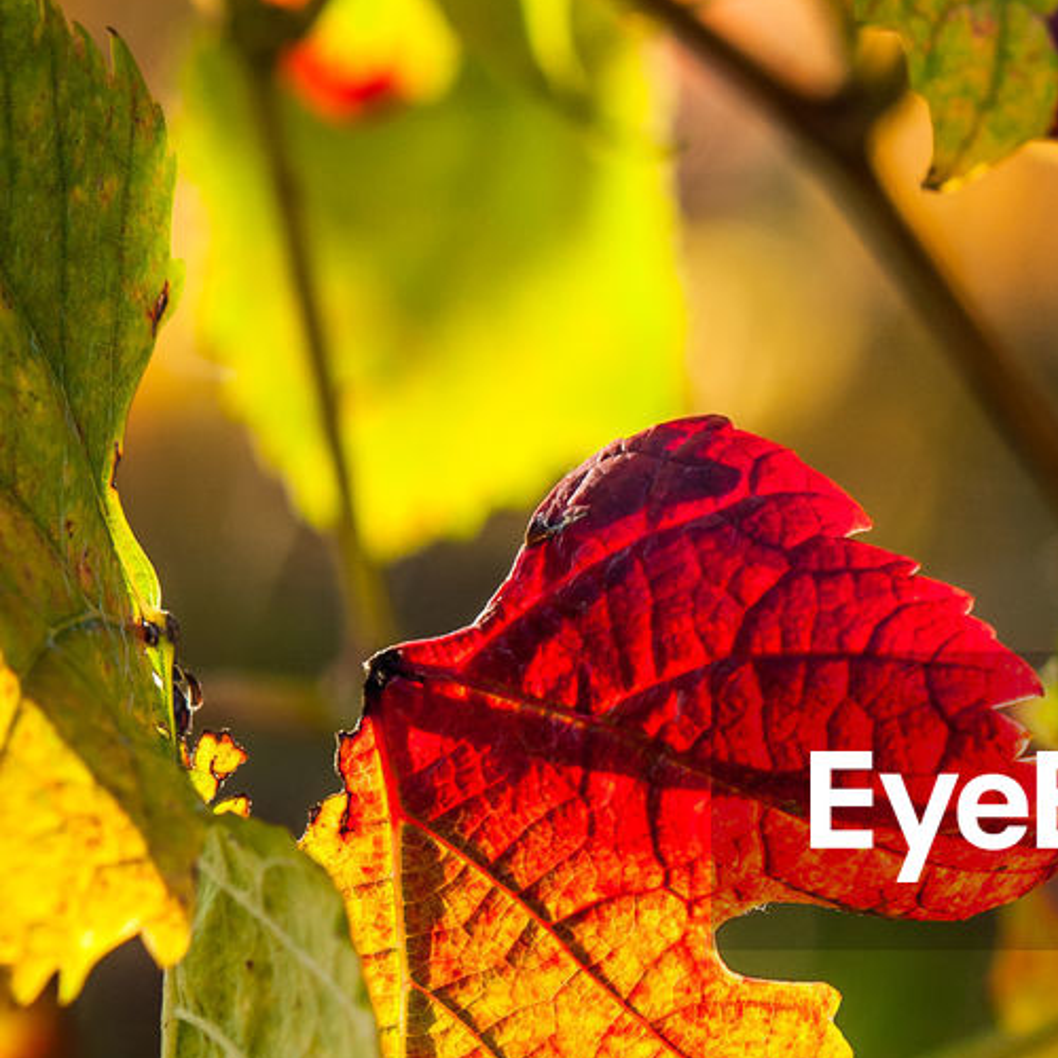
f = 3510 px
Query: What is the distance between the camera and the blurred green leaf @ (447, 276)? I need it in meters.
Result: 0.513 meters
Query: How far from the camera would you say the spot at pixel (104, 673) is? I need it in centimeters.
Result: 29.8 centimeters
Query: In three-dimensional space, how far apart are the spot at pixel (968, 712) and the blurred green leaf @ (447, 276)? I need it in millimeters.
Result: 228 millimeters
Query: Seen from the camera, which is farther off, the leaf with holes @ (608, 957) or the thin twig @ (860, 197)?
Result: The thin twig
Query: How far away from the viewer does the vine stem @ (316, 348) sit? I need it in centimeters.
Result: 42.2 centimeters
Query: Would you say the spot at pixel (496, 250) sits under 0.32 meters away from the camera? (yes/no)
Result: No
